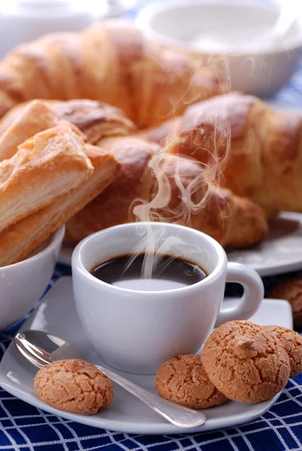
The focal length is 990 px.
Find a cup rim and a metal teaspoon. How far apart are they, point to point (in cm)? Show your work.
Cup rim: pixel (142, 292), depth ≈ 43.7 cm
Metal teaspoon: pixel (62, 349), depth ≈ 46.6 cm
Offset in the image plane ≈ 4.7 cm
Depth offset = 46.6 − 43.7 = 2.9 cm
Total distance = √(offset in the image plane² + depth offset²) = √(4.7² + 2.9²) = 5.5 cm
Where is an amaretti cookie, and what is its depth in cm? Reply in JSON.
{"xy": [245, 361], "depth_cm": 41.9}
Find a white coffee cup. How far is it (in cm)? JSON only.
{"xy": [157, 311], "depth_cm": 44.0}
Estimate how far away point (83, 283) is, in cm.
45.1
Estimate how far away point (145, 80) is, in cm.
69.1
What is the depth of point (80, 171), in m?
0.47
